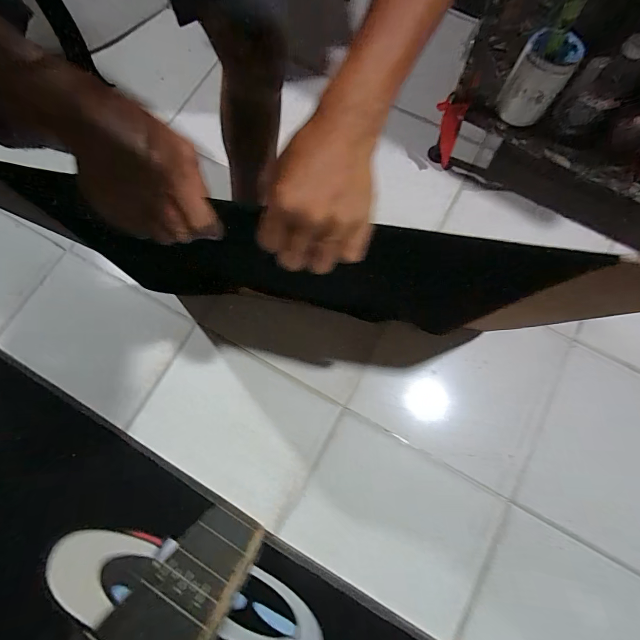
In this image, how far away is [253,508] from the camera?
0.764 meters

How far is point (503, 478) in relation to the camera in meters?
0.775

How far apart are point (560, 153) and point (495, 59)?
11.24 inches

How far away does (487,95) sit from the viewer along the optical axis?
0.879 metres

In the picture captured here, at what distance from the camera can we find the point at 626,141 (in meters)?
0.770

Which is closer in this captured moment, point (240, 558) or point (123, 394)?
point (240, 558)

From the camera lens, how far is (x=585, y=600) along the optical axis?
75.2 cm

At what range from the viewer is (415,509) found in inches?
31.83

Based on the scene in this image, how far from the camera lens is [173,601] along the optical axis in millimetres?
435

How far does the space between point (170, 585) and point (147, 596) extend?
43mm

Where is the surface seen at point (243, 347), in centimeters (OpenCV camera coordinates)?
(-18.7, 6.7, 88.2)

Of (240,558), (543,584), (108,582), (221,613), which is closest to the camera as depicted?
(108,582)

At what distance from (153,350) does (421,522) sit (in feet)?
2.384

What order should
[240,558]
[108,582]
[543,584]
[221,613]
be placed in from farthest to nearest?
[543,584]
[240,558]
[221,613]
[108,582]

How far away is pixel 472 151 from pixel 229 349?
86.1 cm

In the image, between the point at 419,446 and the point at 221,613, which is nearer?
the point at 221,613

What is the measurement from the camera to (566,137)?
812 mm

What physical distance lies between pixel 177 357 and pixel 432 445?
632 mm

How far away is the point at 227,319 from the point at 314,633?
62.8 cm

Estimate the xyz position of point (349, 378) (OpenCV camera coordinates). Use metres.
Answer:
(0.067, 0.133, 0.824)

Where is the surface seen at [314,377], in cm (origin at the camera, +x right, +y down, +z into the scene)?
(-1.2, 13.4, 84.5)

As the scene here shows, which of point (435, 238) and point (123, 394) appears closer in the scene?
point (435, 238)

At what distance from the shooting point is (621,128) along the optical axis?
771mm
